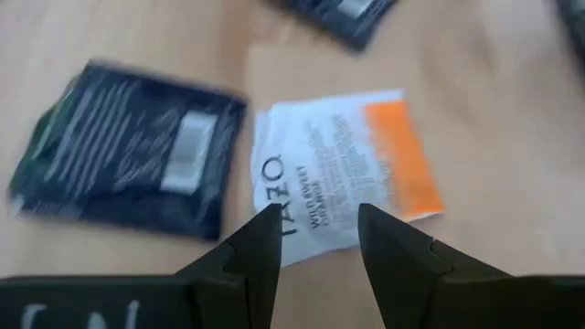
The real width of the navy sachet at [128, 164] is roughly 7.3 cm.
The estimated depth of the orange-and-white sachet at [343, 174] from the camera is 12.6 cm.
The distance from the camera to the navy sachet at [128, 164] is 11.0 cm.
